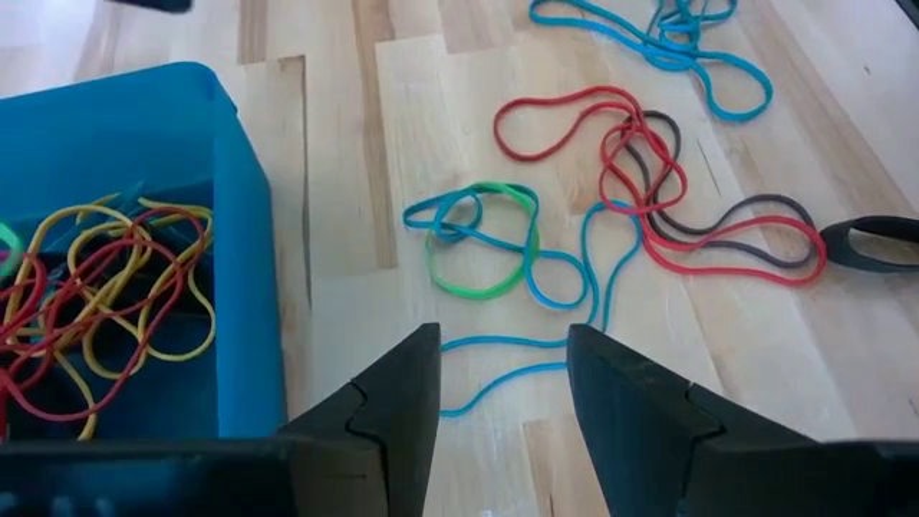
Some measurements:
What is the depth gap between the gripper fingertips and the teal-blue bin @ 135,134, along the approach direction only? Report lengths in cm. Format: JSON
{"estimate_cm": 12.4}
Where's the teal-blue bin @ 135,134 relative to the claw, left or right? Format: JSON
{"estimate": "left"}
